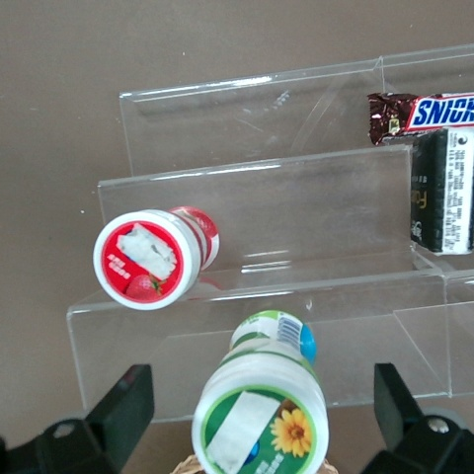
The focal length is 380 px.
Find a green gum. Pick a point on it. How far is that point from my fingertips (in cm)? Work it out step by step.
Where the fingertips would meet: at (265, 368), depth ≈ 15.5 cm
Green gum: at (260, 414), depth ≈ 14.6 cm
Ahead = object depth − fingertip depth = 14.6 − 15.5 = -0.9 cm
Right of the fingertips ≈ -0.1 cm
Down from the fingertips ≈ 1.5 cm
Distance = √(ahead² + right² + down²) = √((-0.9)² + (-0.1)² + 1.5²) = 1.8 cm
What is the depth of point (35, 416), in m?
0.404
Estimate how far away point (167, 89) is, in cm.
35.8
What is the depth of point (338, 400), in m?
0.236
